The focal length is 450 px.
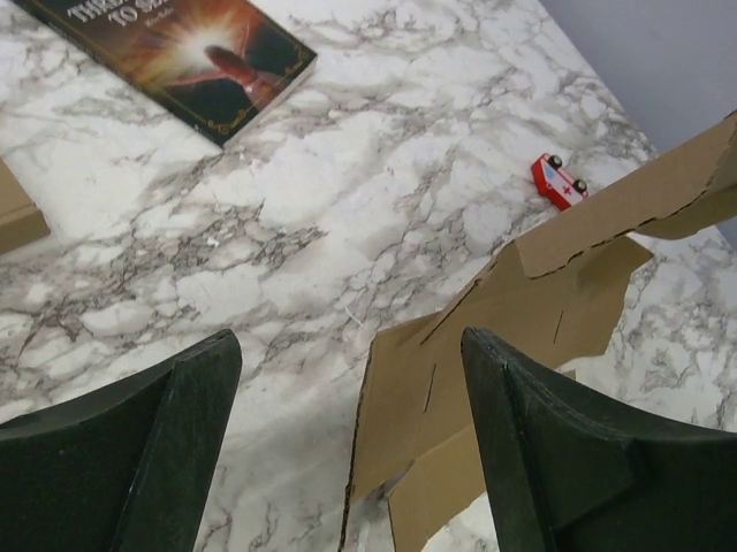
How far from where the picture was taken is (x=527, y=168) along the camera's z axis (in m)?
0.518

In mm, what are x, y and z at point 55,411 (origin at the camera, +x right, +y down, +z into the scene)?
(-57, 23, 81)

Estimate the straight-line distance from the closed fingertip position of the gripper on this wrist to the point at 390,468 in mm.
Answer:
120

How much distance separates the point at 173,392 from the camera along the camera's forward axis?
0.318 ft

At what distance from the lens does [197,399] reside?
4.37 inches

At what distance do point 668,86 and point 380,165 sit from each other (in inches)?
19.78

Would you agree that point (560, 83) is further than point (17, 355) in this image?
Yes

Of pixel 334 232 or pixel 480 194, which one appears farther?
pixel 480 194

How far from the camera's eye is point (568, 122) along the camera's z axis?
594 mm

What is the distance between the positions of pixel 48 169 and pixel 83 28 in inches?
5.34

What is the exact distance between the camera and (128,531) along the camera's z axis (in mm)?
80

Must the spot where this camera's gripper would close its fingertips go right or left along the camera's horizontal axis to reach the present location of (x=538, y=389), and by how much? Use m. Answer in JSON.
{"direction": "right", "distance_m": 0.041}

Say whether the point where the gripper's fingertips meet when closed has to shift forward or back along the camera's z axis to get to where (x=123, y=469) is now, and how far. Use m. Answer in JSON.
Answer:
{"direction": "back", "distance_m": 0.071}

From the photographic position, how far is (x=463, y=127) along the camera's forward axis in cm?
50.5

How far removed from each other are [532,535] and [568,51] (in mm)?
763

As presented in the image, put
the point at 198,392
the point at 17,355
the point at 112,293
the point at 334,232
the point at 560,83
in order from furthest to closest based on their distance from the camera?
the point at 560,83, the point at 334,232, the point at 112,293, the point at 17,355, the point at 198,392

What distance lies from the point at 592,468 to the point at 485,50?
2.081 ft

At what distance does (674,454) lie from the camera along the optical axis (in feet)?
0.156

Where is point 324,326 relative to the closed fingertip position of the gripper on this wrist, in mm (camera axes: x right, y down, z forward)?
(-29, 15, 192)

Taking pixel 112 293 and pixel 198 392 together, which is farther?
pixel 112 293

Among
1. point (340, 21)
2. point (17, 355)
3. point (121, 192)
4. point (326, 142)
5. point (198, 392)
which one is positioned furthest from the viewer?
point (340, 21)

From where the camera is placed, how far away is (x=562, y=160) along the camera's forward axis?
0.552 meters

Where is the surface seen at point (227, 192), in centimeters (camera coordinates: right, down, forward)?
(-11.5, -7.1, 35.7)

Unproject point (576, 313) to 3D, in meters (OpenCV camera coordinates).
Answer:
(0.172, 0.026, 0.379)

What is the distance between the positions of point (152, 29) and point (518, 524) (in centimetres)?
45.3

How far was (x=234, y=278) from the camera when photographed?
33.0 centimetres

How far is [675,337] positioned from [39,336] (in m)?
0.580
